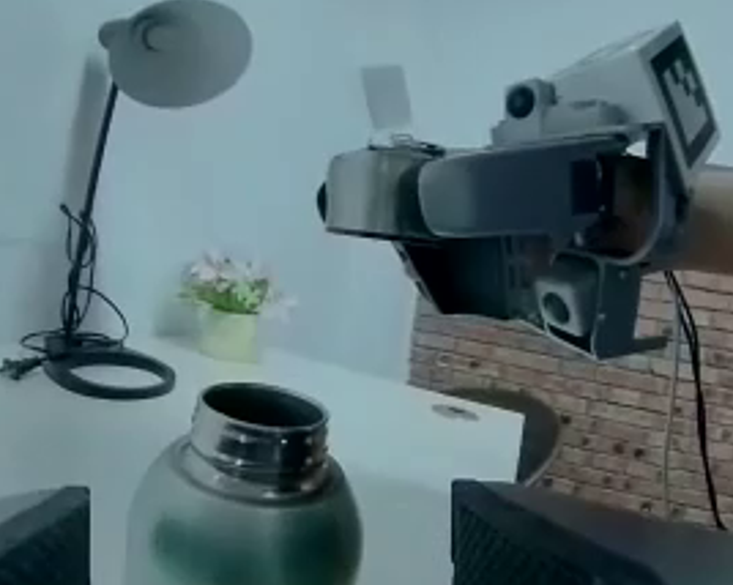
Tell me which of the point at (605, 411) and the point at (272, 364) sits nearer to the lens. The point at (272, 364).
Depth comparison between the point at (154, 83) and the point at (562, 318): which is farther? The point at (154, 83).
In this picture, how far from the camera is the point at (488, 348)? 151 cm.
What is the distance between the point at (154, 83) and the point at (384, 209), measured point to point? 40 cm.
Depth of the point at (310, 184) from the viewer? 112 cm.
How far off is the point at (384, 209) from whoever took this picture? 14 cm.
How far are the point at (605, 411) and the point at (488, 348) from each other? 46 cm.
